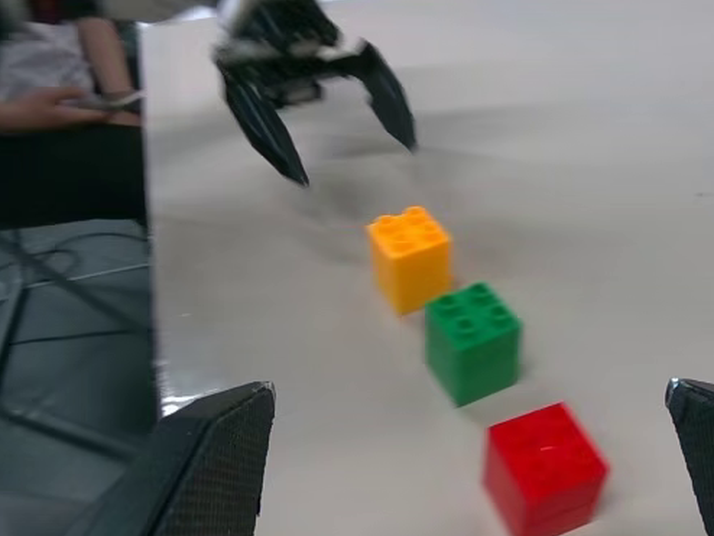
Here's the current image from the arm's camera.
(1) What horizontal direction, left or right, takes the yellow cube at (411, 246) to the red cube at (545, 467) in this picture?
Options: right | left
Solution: right
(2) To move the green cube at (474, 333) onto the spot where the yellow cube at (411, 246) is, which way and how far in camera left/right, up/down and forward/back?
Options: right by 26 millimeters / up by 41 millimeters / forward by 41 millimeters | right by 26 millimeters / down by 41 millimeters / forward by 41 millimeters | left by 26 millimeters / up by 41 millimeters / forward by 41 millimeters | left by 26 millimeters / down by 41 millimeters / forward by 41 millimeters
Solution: left by 26 millimeters / up by 41 millimeters / forward by 41 millimeters
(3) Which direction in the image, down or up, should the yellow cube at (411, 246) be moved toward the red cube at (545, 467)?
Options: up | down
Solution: down
